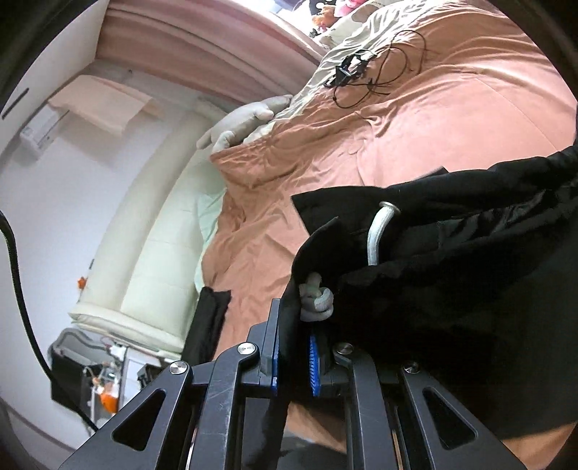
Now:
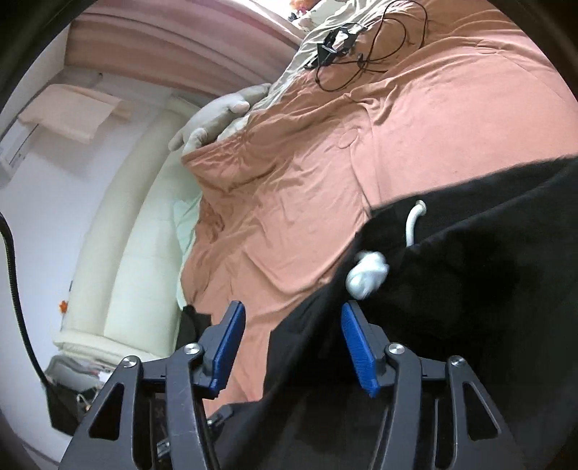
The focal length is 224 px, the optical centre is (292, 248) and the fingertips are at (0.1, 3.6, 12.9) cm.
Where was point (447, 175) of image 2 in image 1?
[421, 170]
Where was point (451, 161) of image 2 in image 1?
[425, 161]
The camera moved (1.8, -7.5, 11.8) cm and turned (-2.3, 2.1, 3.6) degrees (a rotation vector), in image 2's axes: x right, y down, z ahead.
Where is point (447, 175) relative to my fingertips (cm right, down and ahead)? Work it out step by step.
Match in image 1: (421, 170)
Lens distortion: too large to triangulate
Depth by eye ≈ 20.5 cm
Right of the camera ≈ 18.1 cm
Down from the camera ≈ -8.6 cm
Offset = (right, down, depth) − fingertips = (18.1, -8.6, 20.5) − (0.1, 3.6, 12.9) = (18.0, -12.2, 7.6) cm
Is that point where the fingertips would close? no
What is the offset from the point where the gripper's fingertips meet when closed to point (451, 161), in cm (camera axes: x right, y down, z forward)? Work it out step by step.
Match in image 1: (425, 161)
Lens distortion: too large to triangulate
Depth by eye ≈ 20.2 cm
Right of the camera ≈ 19.1 cm
Down from the camera ≈ -10.4 cm
Offset = (right, down, depth) − fingertips = (19.1, -10.4, 20.2) − (0.1, 3.6, 12.9) = (19.0, -14.0, 7.3) cm
Is that point where the fingertips would close? no
